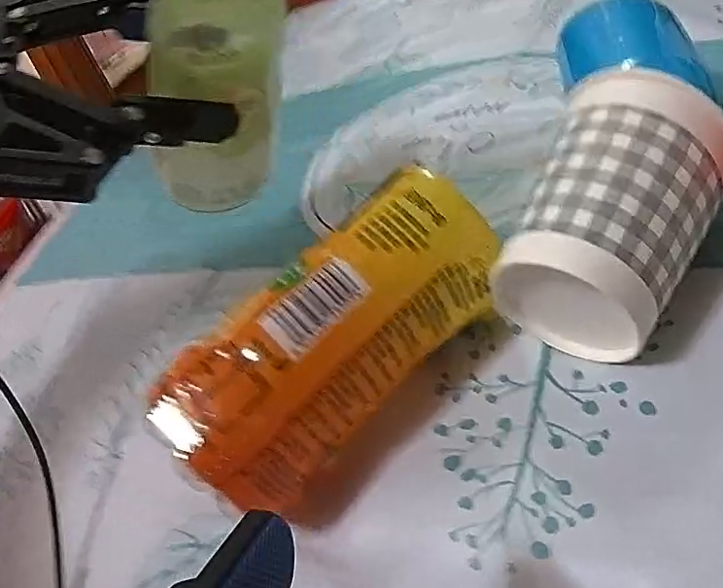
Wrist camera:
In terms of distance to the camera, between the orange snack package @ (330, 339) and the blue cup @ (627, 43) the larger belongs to the blue cup.
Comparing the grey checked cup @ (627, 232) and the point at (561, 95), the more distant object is the point at (561, 95).
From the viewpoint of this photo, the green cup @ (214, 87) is 9 inches away.
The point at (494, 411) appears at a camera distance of 9 inches.
